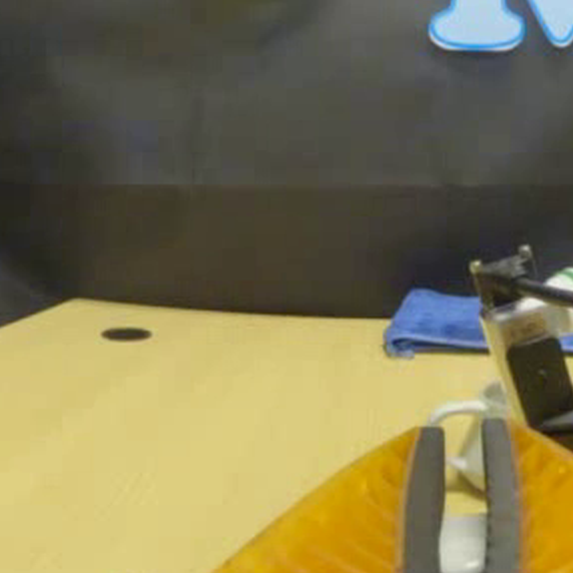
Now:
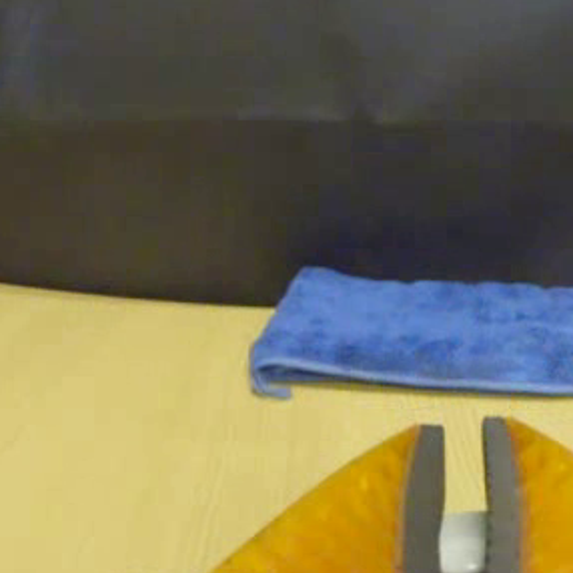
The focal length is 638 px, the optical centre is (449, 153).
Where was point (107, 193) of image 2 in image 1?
[276, 238]
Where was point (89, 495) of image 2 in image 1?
[292, 404]
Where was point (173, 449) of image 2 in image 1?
[341, 384]
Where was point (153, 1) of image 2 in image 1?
[307, 108]
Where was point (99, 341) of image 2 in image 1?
[271, 339]
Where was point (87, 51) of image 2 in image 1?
[262, 141]
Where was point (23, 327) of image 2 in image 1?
[210, 332]
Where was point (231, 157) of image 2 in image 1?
[365, 211]
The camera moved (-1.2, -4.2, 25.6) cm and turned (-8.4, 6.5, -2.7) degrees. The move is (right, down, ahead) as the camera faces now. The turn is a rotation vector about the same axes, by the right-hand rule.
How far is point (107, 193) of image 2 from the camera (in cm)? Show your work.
Same point in image 1: (276, 238)
Lens distortion: too large to triangulate
Depth ~ 48.7 cm
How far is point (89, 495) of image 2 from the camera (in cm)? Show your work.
Same point in image 1: (292, 404)
Lens distortion: too large to triangulate
Depth ~ 24.9 cm
